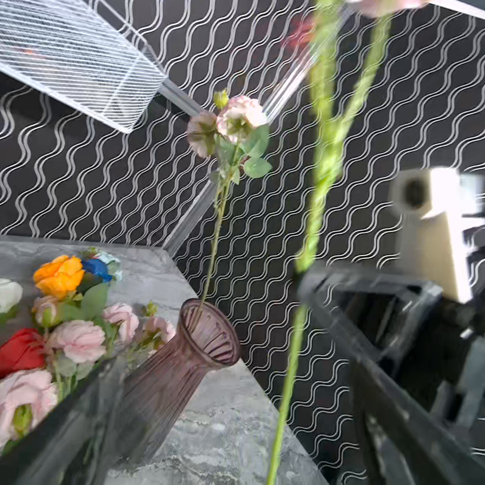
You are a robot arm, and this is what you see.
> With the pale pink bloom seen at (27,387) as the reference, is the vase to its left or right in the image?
Right
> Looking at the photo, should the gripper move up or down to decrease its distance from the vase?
Down
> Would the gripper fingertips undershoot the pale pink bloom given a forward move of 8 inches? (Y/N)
N
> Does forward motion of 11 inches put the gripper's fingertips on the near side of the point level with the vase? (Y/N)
N
